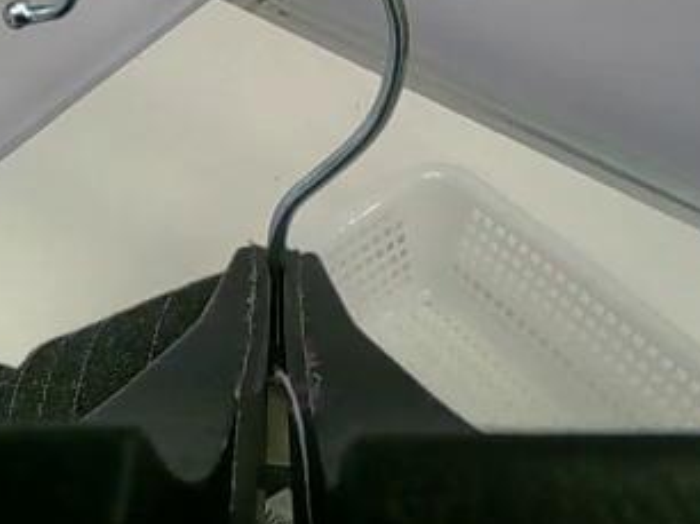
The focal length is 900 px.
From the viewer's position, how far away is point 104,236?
2.380 feet

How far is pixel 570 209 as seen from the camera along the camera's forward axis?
2.449 feet

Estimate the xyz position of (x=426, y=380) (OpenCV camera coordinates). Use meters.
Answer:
(0.053, 0.082, 0.648)

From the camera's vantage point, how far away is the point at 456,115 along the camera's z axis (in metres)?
0.81

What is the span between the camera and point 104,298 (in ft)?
2.27

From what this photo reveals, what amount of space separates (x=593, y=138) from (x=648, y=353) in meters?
0.30

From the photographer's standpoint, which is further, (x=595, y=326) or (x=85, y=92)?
(x=85, y=92)

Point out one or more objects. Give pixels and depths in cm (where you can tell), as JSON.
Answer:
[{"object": "container", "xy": [536, 321], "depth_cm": 63.7}, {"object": "silver hook", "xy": [396, 33]}]

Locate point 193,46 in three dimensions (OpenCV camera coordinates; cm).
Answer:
(-15.6, -21.4, 86.2)

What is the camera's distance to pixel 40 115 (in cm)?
80.9

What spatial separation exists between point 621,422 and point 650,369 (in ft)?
0.20

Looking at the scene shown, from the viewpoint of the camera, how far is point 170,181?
760mm

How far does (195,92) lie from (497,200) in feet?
1.12

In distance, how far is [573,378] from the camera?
641 millimetres

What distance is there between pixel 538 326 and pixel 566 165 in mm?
196

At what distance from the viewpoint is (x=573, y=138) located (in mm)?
822
